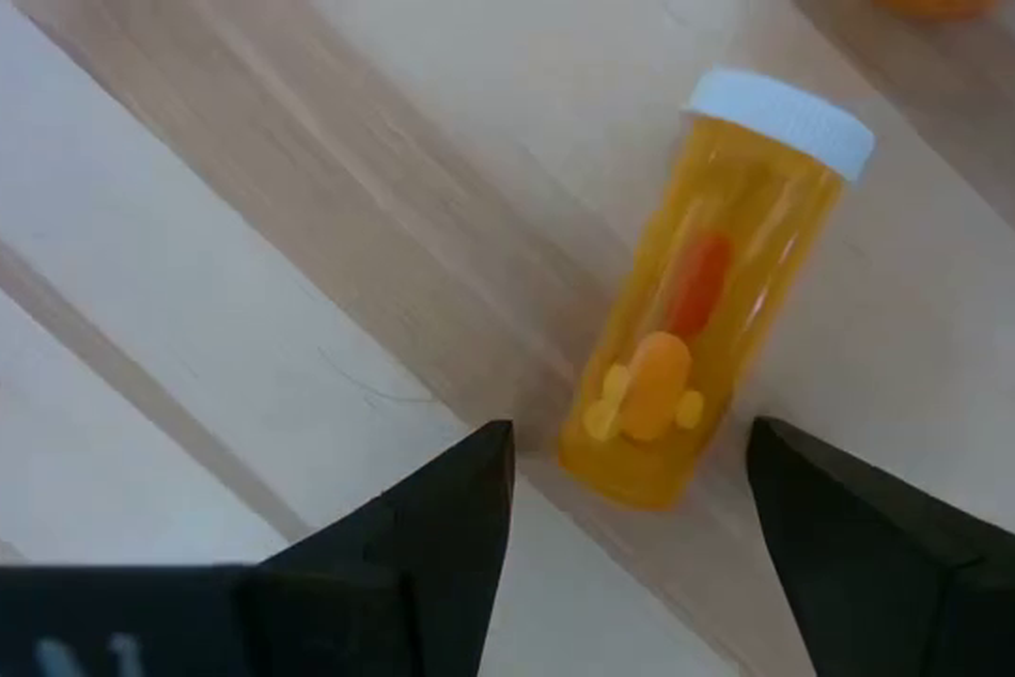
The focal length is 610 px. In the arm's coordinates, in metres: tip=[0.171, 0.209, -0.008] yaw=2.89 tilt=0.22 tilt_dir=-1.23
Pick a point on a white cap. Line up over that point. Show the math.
White cap: at (743, 96)
Where the gripper would land: (639, 444)
Error right in the image ≈ 0.013 m
Error up in the image ≈ 0.056 m
Image right, in the arm's axes = (cos(yaw), sin(yaw)) = (cos(2.89), sin(2.89)) = (-0.969, 0.249)
Image up, in the arm's axes = (-sin(yaw), cos(yaw)) = (-0.249, -0.969)
Move = error right × image right + error up × image up = 0.013 × (-0.969, 0.249) + 0.056 × (-0.249, -0.969) = (-0.027, -0.051) m
Target = tip + move = (0.171, 0.209) + (-0.027, -0.051) = (0.144, 0.158) m
Distance to move = √((-0.027)² + (-0.051)²) = 0.058 m
Lined up before moving (within 0.02 m)? 0.058 ≥ 0.02, so no
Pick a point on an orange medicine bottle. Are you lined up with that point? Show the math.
Orange medicine bottle: at (775, 151)
Where the gripper would land: (639, 444)
Error right in the image ≈ 0.019 m
Error up in the image ≈ 0.048 m
Image right, in the arm's axes = (cos(yaw), sin(yaw)) = (cos(2.89), sin(2.89)) = (-0.969, 0.249)
Image up, in the arm's axes = (-sin(yaw), cos(yaw)) = (-0.249, -0.969)
Move = error right × image right + error up × image up = 0.019 × (-0.969, 0.249) + 0.048 × (-0.249, -0.969) = (-0.030, -0.042) m
Target = tip + move = (0.171, 0.209) + (-0.030, -0.042) = (0.141, 0.167) m
Distance to move = √((-0.030)² + (-0.042)²) = 0.052 m
Lined up (within 0.02 m)? 0.052 ≥ 0.02, so no
